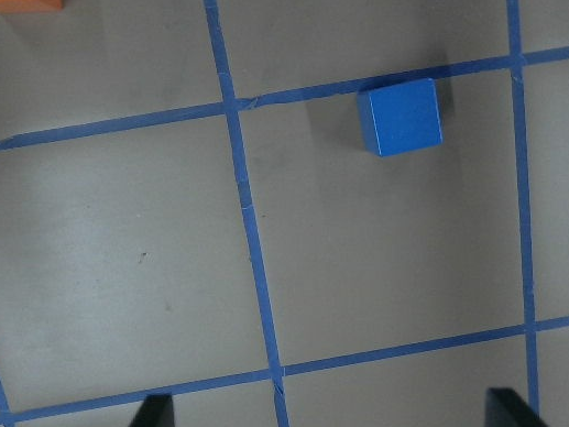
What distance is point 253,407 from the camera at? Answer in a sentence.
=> The image puts point 253,407 at a depth of 0.473 meters.
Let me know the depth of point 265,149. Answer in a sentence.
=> Point 265,149 sits 0.425 meters from the camera.
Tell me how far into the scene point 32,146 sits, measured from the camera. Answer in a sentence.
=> Looking through the camera, point 32,146 is about 0.415 meters away.
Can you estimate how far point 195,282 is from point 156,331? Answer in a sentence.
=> Taking depth into account, point 156,331 and point 195,282 are 0.058 meters apart.
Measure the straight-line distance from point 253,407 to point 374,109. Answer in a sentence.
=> The distance of point 253,407 from point 374,109 is about 0.290 meters.
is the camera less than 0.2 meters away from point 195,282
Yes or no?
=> no
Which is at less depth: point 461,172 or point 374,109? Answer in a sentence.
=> Looking at point 461,172 and point 374,109, the camera sits closer to point 374,109.
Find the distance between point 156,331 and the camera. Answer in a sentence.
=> Seen from the camera, point 156,331 lies at a depth of 0.453 meters.
